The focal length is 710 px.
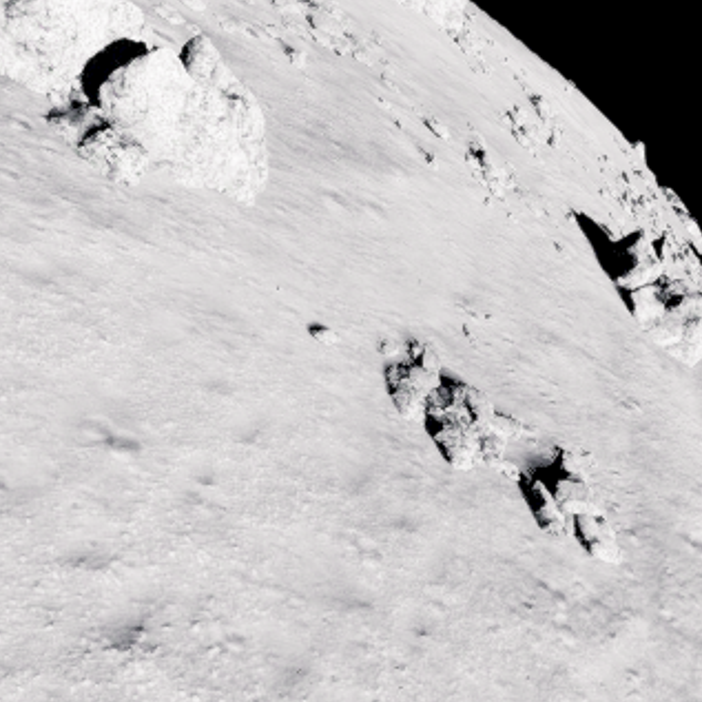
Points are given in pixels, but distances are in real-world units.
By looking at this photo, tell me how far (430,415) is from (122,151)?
8401 millimetres

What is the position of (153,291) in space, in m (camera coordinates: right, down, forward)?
(-3.56, -1.07, 13.19)

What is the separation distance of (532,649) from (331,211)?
1238 cm

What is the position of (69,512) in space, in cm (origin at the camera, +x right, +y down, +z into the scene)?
(-357, 208, 916)

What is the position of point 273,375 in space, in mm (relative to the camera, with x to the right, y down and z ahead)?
(-1439, 488, 13601)

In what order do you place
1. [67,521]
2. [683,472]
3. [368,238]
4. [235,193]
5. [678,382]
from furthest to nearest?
[678,382], [683,472], [368,238], [235,193], [67,521]

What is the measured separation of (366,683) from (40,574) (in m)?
4.60

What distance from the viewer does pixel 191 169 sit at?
16.2 metres

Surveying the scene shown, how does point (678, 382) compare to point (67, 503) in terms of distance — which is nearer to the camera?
point (67, 503)

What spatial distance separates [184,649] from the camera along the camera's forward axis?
865 cm

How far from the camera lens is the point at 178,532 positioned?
986 cm

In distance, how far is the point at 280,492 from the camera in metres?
11.5

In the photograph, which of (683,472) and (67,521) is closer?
(67,521)

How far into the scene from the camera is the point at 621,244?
33.0 meters

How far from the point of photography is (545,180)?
35559 mm

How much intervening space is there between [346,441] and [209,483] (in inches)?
133

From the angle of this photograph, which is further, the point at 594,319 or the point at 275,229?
the point at 594,319

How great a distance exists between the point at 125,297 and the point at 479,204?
17989mm

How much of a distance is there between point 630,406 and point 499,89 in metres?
23.4

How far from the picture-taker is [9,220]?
40.5 feet

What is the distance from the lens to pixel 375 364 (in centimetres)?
1605

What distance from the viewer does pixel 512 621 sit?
1260 cm

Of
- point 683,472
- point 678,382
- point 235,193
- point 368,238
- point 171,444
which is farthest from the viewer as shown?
point 678,382
